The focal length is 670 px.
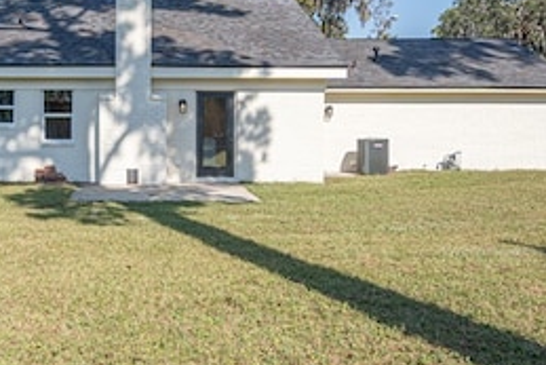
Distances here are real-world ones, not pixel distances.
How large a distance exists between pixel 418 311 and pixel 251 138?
33.5 ft

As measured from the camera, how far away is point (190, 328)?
507cm

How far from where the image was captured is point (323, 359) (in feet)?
15.2

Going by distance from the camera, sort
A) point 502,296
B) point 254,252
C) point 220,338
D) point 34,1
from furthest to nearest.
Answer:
point 34,1 → point 254,252 → point 502,296 → point 220,338

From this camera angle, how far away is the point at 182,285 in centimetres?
626

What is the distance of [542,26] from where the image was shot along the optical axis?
129ft

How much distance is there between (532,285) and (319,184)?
8.69 metres

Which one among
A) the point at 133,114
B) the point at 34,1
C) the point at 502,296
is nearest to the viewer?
the point at 502,296

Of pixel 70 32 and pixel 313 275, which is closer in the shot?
pixel 313 275

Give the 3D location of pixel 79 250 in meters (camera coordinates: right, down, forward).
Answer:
(-2.28, 0.79, 7.63)

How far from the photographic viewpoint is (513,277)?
23.6ft

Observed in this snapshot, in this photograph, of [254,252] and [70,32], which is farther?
[70,32]

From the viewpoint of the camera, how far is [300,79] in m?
15.6

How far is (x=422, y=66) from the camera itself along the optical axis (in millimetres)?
21054

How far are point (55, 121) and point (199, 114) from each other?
338 cm

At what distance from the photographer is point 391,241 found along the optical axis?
8.81 meters

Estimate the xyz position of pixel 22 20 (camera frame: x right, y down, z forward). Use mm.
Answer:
(-6948, -4506, 17322)

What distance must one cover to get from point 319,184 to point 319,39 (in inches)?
172

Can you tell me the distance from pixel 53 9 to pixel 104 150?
622 cm

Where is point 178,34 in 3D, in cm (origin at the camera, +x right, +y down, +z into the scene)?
(-247, -384, 1689)

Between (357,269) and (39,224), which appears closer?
(357,269)

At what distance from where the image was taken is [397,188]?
14.8 metres

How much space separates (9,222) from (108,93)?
6177mm
